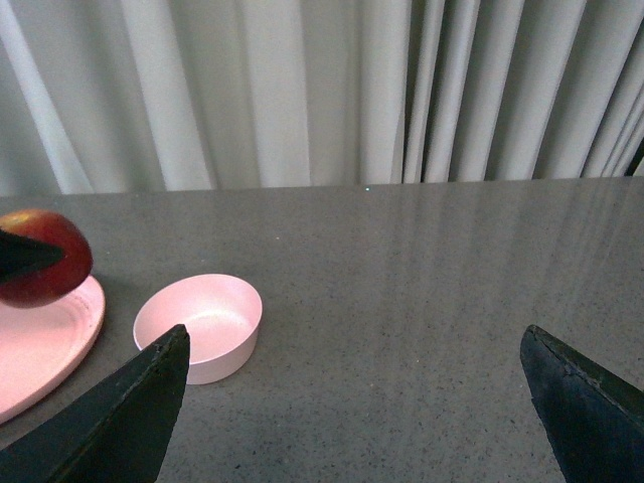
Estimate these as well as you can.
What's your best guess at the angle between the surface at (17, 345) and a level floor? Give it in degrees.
0

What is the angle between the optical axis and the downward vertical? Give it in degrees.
58

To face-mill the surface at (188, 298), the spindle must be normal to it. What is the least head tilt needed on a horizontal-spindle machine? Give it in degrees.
20

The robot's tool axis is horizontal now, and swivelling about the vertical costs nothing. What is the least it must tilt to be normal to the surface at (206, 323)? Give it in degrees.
89

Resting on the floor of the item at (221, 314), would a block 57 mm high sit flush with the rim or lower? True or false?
False

